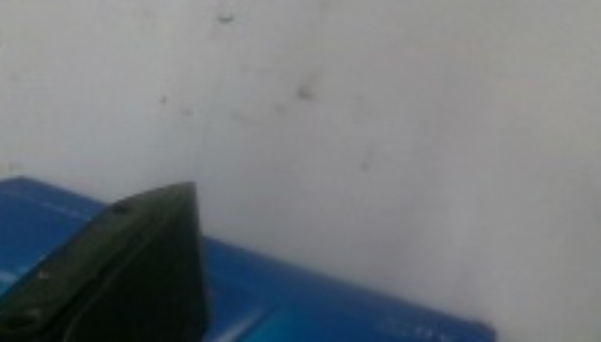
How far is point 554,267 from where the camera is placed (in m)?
0.281

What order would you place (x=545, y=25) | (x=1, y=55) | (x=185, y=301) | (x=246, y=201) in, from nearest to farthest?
(x=185, y=301) < (x=545, y=25) < (x=246, y=201) < (x=1, y=55)

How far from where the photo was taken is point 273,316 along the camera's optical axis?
0.869 ft

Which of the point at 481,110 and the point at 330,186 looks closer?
the point at 481,110

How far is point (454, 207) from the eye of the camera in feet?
0.950

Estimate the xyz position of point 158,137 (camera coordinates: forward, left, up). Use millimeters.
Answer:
(326, 65, 16)

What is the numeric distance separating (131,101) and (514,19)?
0.181 meters

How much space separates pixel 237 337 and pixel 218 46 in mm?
135

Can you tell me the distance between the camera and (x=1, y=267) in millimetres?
250

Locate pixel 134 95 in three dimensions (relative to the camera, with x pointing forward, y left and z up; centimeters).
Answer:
(32.6, 7.6, 3.6)

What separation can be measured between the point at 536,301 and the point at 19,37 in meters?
0.273

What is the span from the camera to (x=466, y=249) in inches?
11.46

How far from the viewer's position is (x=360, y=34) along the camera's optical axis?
0.289m

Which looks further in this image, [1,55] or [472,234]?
[1,55]

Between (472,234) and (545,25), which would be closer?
(545,25)

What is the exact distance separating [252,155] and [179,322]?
0.726ft

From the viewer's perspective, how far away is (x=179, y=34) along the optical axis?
314 millimetres

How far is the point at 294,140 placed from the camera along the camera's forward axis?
0.306 m

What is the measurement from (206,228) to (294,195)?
47 millimetres

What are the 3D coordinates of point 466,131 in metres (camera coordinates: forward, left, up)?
(0.283, -0.073, 0.017)

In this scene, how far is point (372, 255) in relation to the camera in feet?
0.998

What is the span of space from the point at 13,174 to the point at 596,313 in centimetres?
29.0

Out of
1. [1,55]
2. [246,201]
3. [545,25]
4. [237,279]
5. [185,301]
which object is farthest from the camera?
[1,55]
